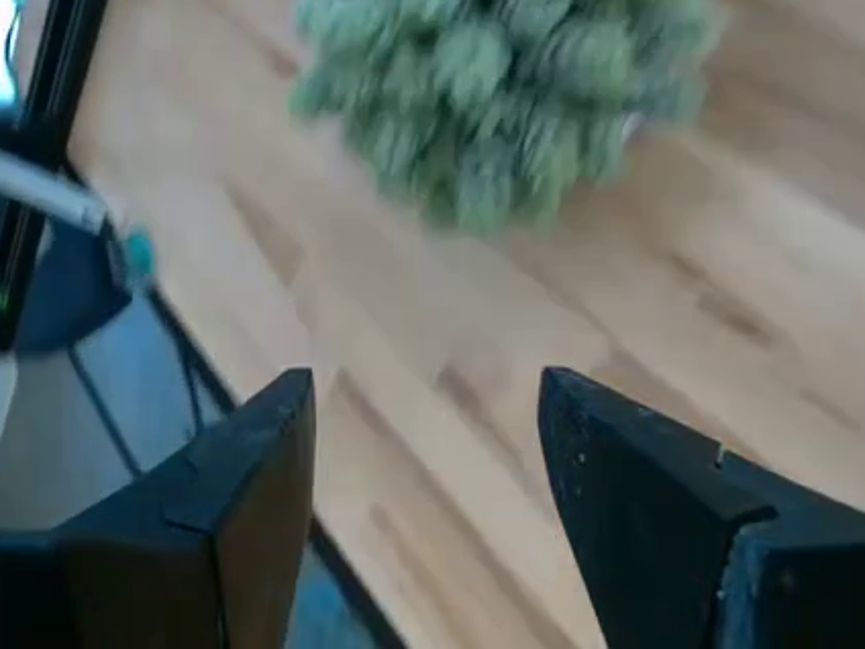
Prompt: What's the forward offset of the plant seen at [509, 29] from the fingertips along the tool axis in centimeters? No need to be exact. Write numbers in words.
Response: Twelve centimetres.

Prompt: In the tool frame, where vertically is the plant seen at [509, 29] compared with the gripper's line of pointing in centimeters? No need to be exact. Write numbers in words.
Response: Up by six centimetres.

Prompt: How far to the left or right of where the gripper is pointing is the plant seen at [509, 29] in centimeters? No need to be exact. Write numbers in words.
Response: Right by three centimetres.

